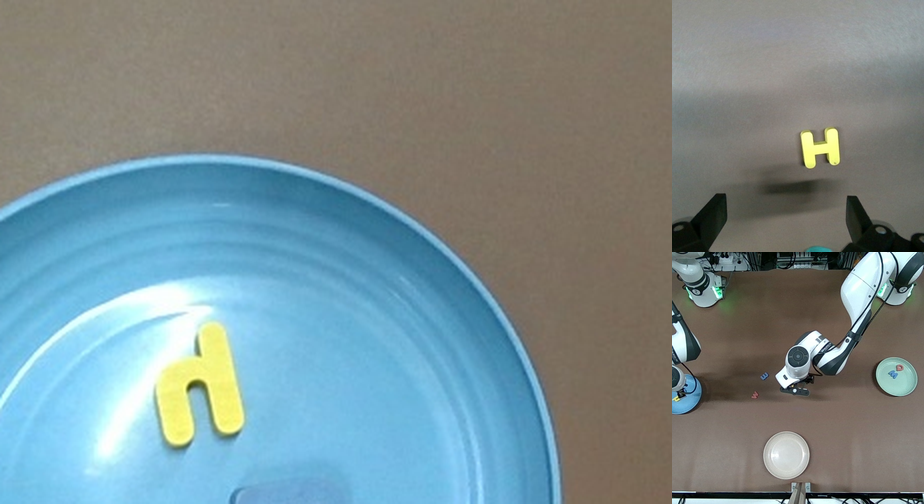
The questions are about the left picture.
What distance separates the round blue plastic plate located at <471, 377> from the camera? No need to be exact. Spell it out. Twenty-five centimetres.
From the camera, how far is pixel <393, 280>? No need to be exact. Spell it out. Twenty-five centimetres.
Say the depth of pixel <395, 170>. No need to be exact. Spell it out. Twenty-eight centimetres.
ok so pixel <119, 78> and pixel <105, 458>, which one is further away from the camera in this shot Pixel <119, 78>.
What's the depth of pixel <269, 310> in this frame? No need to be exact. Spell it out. Twenty-five centimetres.
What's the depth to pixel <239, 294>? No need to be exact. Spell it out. Twenty-five centimetres.
